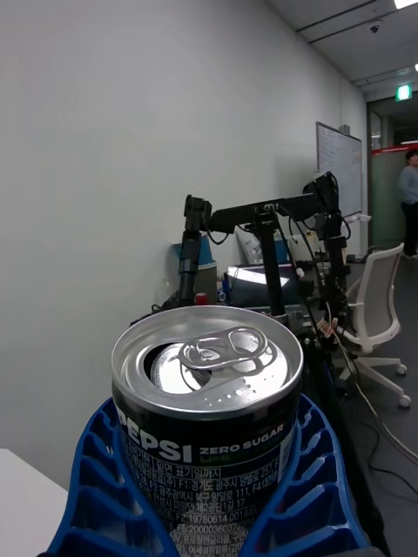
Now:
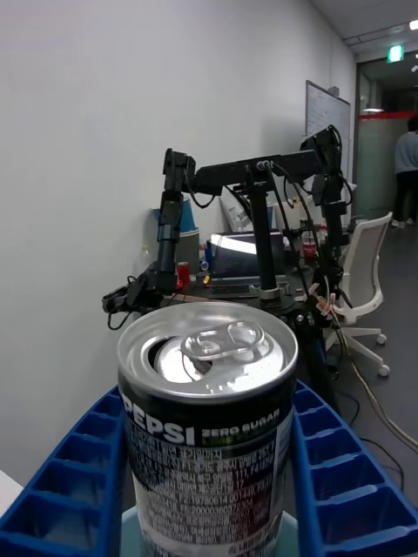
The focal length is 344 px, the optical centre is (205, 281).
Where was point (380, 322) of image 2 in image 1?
[399, 352]
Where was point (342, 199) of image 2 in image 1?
[342, 234]
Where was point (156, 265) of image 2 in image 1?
[178, 294]
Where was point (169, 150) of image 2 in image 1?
[189, 196]
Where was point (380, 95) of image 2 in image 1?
[392, 129]
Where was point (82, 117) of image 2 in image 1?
[111, 164]
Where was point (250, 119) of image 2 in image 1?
[264, 159]
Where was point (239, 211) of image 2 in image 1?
[255, 244]
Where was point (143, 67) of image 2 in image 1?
[165, 118]
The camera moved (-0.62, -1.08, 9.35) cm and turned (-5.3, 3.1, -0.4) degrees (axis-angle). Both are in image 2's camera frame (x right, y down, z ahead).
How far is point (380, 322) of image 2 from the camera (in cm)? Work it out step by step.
Same point in image 1: (399, 352)
Lens distortion: small
With the camera's turn undone = (399, 352) rotated by (5.3, -3.1, 0.4) degrees = (372, 319)
Disparity in x = 372 - 380 = -8 px, too small to triangulate
Estimated depth ≈ 267.0 cm
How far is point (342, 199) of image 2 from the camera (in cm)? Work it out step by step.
Same point in image 1: (342, 234)
Lens distortion: small
With the camera's turn undone = (342, 234) rotated by (5.3, -3.1, 0.4) degrees = (323, 203)
Disparity in x = 323 - 342 = -19 px
Pixels from centre = 323 - 205 = 118 px
Depth = (focal length * move right - pixels from centre * move ahead) / disparity = (344 * (-0.62) - 118 * 9.35) / (-19) = (-213.28 - 1103.3) / (-19) = -1316.58 / (-19) = 69.3 cm
